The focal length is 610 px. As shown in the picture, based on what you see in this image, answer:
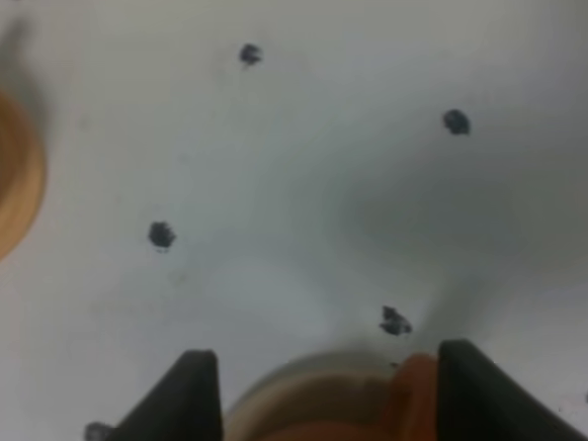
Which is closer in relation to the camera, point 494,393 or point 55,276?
point 494,393

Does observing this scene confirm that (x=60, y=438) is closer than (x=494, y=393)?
No

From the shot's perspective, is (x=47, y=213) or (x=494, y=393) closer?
(x=494, y=393)

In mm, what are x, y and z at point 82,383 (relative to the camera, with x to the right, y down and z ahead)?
(-73, 57, 217)

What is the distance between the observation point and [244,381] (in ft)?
0.695

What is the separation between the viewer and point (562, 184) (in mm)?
208

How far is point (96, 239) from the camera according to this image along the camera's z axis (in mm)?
220

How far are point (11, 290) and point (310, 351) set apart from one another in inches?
4.23

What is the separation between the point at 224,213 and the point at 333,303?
0.162 ft

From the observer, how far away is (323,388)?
0.686ft

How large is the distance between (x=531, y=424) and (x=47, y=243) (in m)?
0.181

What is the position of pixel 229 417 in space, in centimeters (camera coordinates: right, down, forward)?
(-2.2, 6.7, 21.1)

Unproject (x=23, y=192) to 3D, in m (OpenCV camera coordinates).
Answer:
(-0.095, -0.010, 0.219)

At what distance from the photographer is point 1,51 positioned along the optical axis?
227 millimetres

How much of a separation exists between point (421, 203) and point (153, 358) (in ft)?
0.351

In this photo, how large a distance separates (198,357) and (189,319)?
0.335 ft

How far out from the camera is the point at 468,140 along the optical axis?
0.211 metres

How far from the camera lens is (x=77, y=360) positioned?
0.217 m

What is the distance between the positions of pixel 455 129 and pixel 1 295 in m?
0.169

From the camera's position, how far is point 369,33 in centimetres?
21.7

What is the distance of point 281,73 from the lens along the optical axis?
0.218 m
